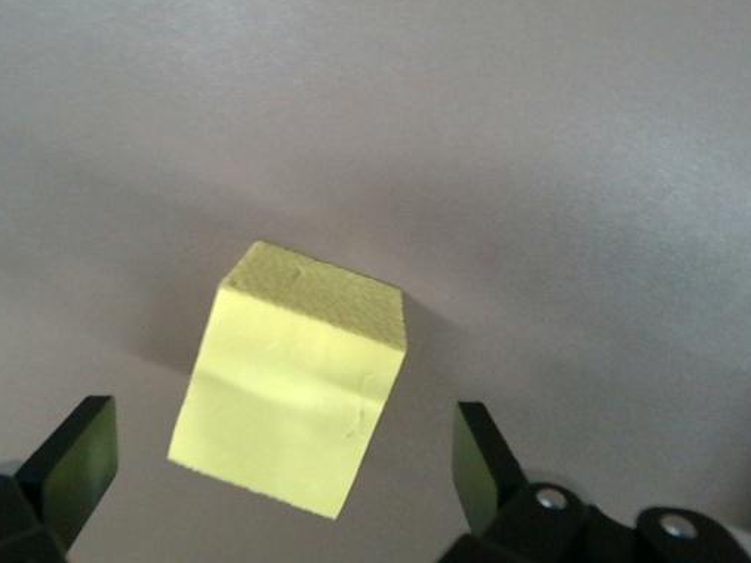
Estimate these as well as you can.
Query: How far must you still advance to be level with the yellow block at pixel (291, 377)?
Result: approximately 1.2 centimetres
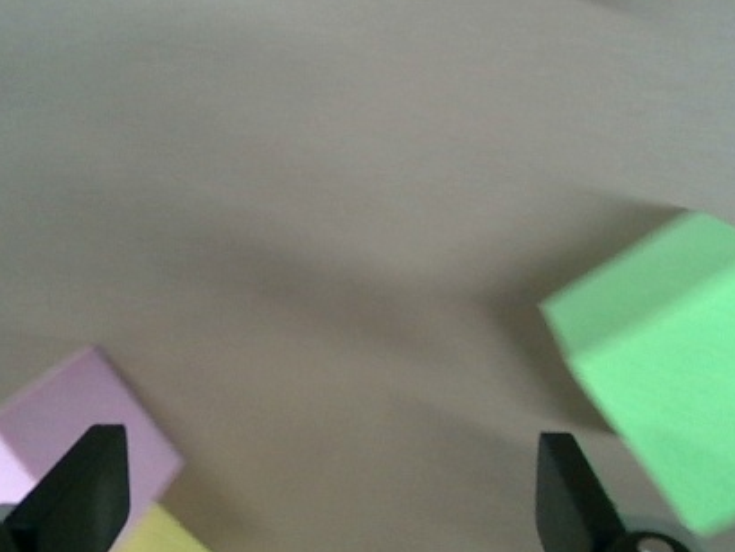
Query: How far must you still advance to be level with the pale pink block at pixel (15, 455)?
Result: approximately 4.6 centimetres
